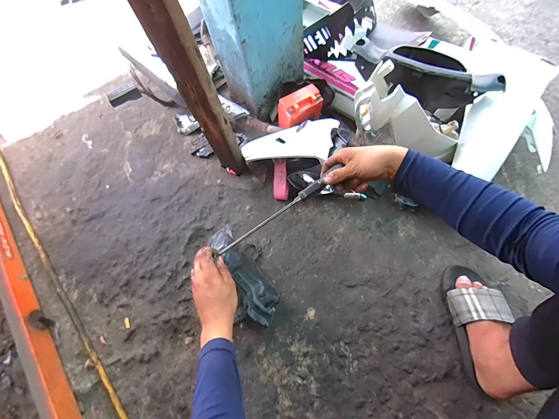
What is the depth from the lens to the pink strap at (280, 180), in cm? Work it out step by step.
Opposite edges: (281, 159), (281, 200)
Real size across the line of sight: about 11.8 cm
Apparent size = 200 - 159 = 41 px
Focal length: about 260 px
Distance from the camera = focal length * real size / apparent size = 260 * 11.8 / 41 = 74.8 cm
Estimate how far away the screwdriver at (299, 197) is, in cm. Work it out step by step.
Opposite edges: (216, 257), (342, 164)
Real size across the line of sight: about 30.4 cm
Apparent size = sqrt((342 - 216)^2 + (257 - 164)^2) = 157 px
Distance from the camera = focal length * real size / apparent size = 260 * 30.4 / 157 = 50.3 cm
